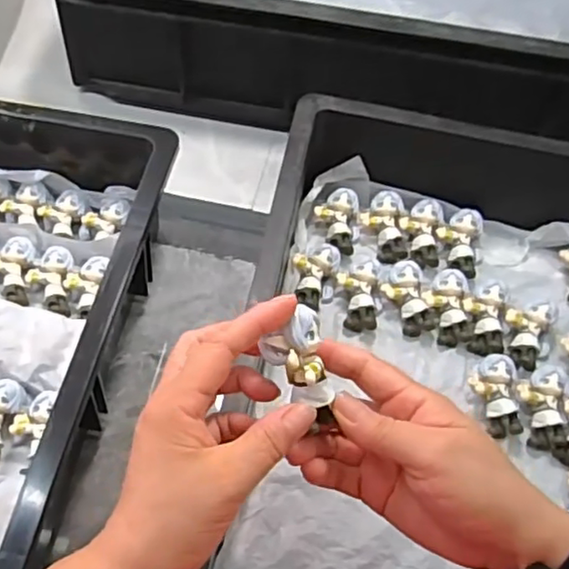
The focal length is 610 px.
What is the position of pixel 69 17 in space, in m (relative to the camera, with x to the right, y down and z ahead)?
(-0.203, -0.238, 0.601)

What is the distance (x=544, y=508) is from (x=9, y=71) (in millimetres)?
647

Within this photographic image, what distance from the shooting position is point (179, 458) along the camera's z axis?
0.247 metres

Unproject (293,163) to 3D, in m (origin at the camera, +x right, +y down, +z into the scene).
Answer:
(0.003, -0.085, 0.491)

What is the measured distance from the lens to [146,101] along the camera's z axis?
649 millimetres

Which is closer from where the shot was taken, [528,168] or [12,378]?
[12,378]

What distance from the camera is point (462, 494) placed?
0.911ft

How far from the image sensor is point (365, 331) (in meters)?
0.515

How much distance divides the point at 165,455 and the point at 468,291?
1.153ft

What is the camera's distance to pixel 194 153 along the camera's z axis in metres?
0.623

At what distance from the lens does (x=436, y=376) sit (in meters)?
0.499

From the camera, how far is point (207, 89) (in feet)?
2.163

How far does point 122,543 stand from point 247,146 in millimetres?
472

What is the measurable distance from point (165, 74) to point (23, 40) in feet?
0.637

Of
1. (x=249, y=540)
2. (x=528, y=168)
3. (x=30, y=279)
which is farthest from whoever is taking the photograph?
(x=528, y=168)

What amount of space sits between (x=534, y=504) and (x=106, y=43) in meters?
0.542

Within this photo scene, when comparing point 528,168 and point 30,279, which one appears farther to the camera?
point 528,168

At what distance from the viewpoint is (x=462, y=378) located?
0.499 m

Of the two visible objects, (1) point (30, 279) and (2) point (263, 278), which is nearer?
(2) point (263, 278)

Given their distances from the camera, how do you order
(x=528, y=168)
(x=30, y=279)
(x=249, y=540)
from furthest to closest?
(x=528, y=168), (x=30, y=279), (x=249, y=540)

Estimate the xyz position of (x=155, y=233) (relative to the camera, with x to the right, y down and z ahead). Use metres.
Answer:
(-0.117, -0.039, 0.549)

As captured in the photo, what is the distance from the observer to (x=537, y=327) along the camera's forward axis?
517 mm

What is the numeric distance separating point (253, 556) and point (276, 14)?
43.9 centimetres
